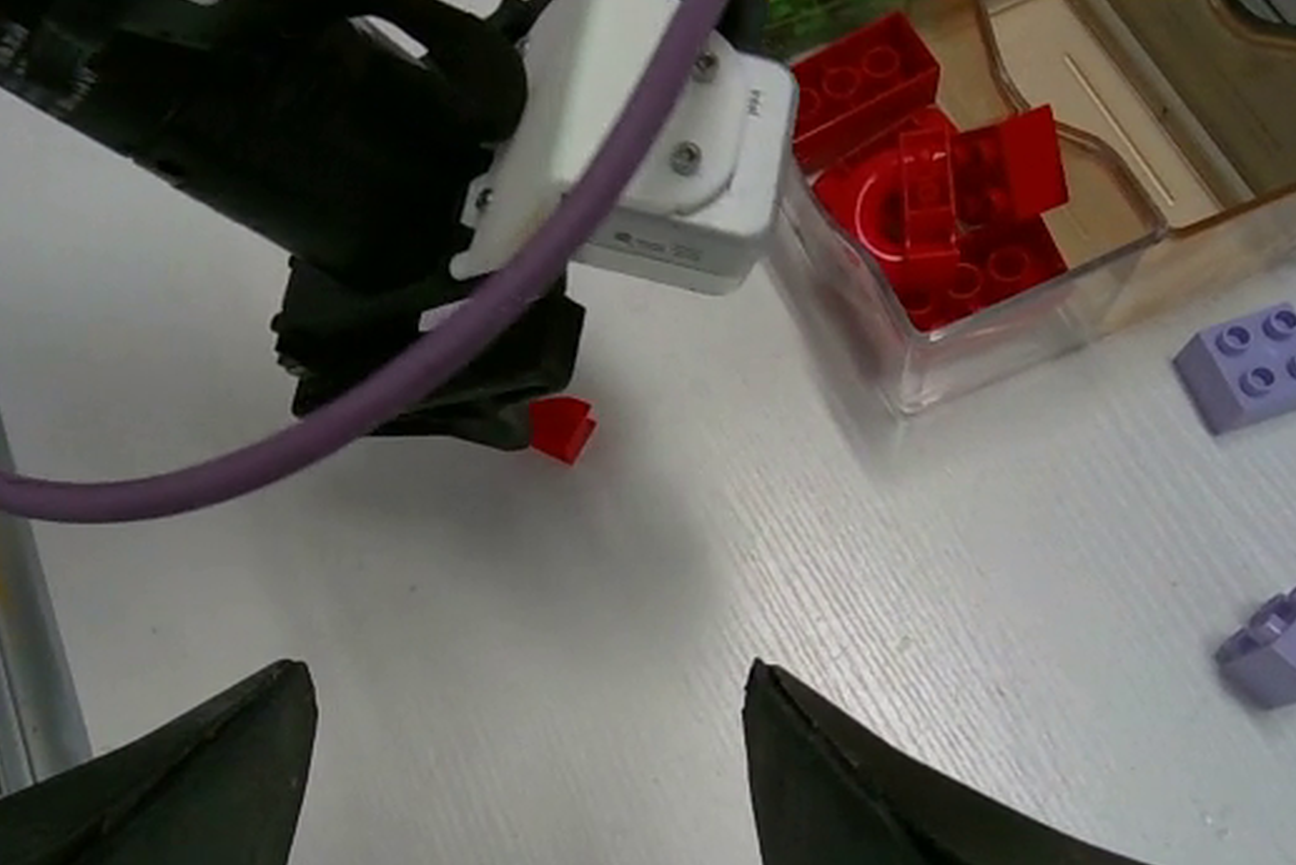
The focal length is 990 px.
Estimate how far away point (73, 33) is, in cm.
18.3
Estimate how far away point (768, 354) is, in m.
0.366
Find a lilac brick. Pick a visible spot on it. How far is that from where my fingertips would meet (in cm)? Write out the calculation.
Where the fingertips would meet: at (528, 688), depth ≈ 14.9 cm
Lilac brick: at (1252, 369), depth ≈ 31.6 cm
Forward = object depth − fingertip depth = 31.6 − 14.9 = 16.7 cm
Right of the fingertips ≈ 22.8 cm
Down from the fingertips ≈ -8.5 cm
Straight-line distance = √(forward² + right² + down²) = √(16.7² + 22.8² + (-8.5)²) = 29.5 cm
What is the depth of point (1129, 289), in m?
0.312
